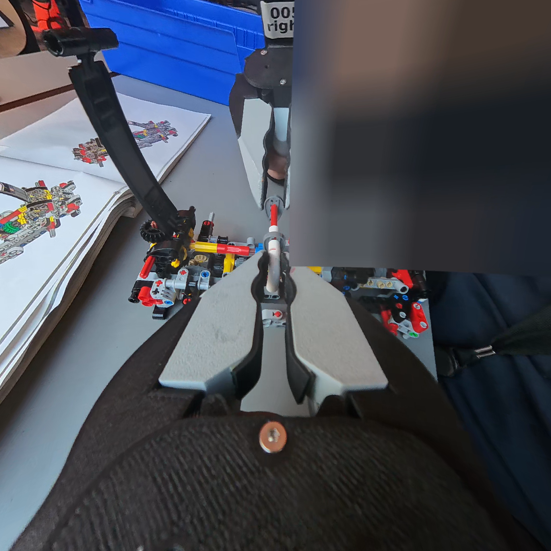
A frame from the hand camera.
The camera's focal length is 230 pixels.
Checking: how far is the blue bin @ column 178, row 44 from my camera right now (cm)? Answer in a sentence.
The blue bin @ column 178, row 44 sits 37.8 cm from the camera.

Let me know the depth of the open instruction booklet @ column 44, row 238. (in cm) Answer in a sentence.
The open instruction booklet @ column 44, row 238 sits 18.1 cm from the camera.

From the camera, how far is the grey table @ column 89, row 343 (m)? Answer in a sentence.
The grey table @ column 89, row 343 has a depth from the camera of 0.161 m.

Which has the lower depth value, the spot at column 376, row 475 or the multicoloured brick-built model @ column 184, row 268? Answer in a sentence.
Of the spot at column 376, row 475 and the multicoloured brick-built model @ column 184, row 268, the one in front from the camera's view is the spot at column 376, row 475.

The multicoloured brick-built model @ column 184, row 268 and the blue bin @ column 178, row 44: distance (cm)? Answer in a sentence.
Taking depth into account, the multicoloured brick-built model @ column 184, row 268 and the blue bin @ column 178, row 44 are 43.5 cm apart.

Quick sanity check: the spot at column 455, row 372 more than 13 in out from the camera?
no

